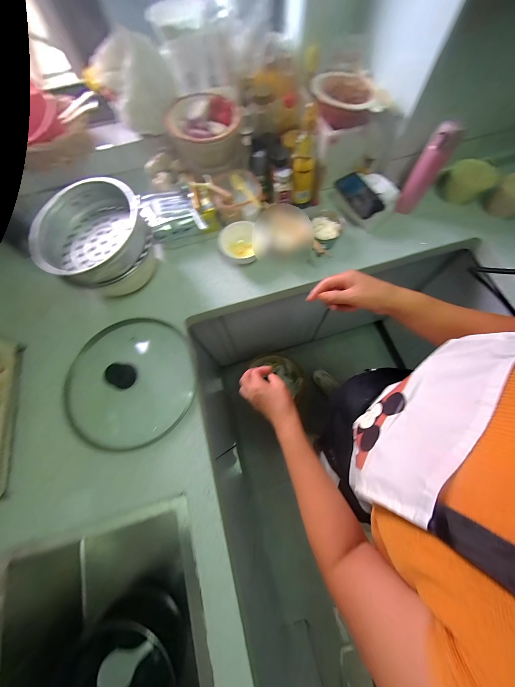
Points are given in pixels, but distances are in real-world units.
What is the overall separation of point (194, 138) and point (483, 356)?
79.3cm

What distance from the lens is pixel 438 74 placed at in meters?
0.484

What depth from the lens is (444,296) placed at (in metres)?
0.825

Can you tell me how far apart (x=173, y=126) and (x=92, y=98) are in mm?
273

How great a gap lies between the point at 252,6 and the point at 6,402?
112.4 cm

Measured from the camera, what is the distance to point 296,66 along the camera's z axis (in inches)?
24.76

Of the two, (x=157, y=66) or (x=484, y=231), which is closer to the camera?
(x=157, y=66)

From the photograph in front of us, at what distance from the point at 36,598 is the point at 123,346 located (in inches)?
22.62

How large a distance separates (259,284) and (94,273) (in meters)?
0.399

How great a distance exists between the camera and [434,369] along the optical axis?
0.269m

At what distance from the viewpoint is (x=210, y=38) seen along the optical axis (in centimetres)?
60.6

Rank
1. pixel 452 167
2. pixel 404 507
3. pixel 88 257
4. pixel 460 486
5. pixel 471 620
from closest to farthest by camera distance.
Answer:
pixel 471 620
pixel 460 486
pixel 404 507
pixel 88 257
pixel 452 167

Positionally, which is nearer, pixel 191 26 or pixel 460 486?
pixel 460 486

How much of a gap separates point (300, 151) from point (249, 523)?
1.909 m

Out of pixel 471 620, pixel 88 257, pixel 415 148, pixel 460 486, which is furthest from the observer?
pixel 415 148

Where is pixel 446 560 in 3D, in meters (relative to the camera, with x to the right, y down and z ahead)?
(0.134, 0.154, 0.161)

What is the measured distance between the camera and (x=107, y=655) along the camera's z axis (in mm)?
502

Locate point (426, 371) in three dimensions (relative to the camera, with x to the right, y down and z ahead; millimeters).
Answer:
(204, 34, 274)

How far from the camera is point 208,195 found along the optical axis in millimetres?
658

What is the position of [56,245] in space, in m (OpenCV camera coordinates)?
(-0.520, -0.255, 0.589)

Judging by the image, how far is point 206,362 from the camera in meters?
1.353

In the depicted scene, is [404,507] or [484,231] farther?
[484,231]

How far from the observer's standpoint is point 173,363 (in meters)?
0.585
